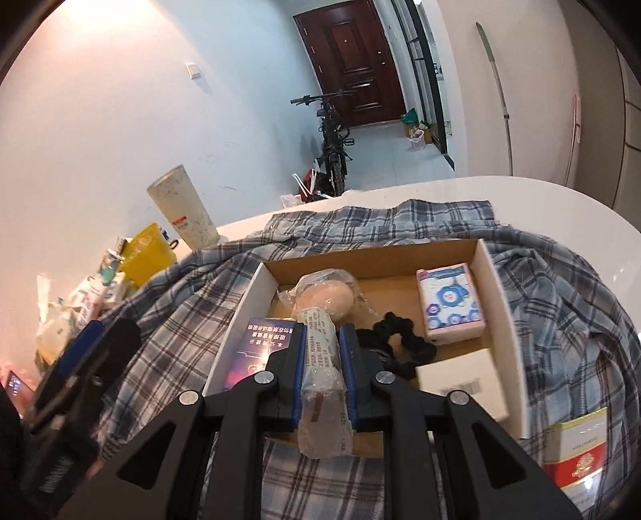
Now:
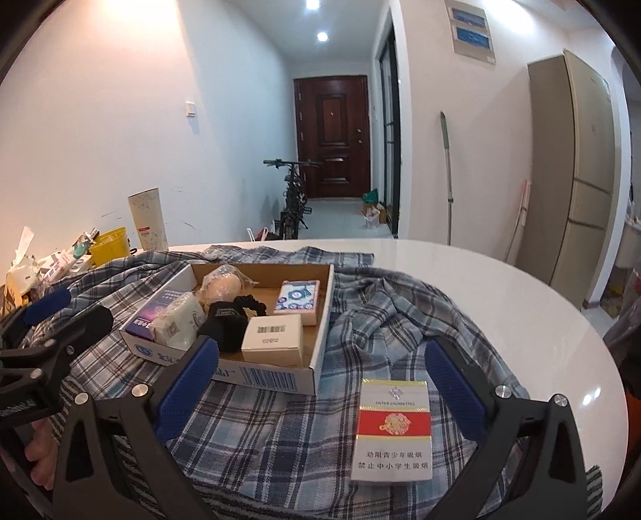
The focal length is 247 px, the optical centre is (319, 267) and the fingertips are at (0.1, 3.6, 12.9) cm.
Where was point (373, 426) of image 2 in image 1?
[569, 475]
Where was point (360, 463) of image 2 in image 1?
out of view
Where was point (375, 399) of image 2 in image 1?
[571, 444]
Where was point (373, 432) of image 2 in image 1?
[569, 481]
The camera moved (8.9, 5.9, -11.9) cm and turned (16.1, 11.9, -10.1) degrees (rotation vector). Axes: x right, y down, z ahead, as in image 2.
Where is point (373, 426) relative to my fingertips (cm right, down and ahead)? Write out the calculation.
In image 1: (569, 475)
Lens distortion: too large to triangulate
Depth by eye ≈ 14.6 cm
Right of the camera ≈ 3.9 cm
Down from the camera ≈ 11.3 cm
From the fingertips = (right, down, depth) - fingertips = (3.9, 11.3, 14.6) - (0.1, 3.6, 12.9) = (3.8, 7.7, 1.7) cm
Is that point where the fingertips would close? no
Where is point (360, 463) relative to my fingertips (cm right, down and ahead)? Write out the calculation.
In image 1: out of view, so can't triangulate
Depth by eye ≈ 12.2 cm
Right of the camera ≈ 2.7 cm
Down from the camera ≈ 12.9 cm
From the fingertips = (right, down, depth) - fingertips = (2.7, 12.9, 12.2) - (0.1, 3.6, 12.9) = (2.6, 9.3, -0.7) cm
Is that point where the fingertips would close? no
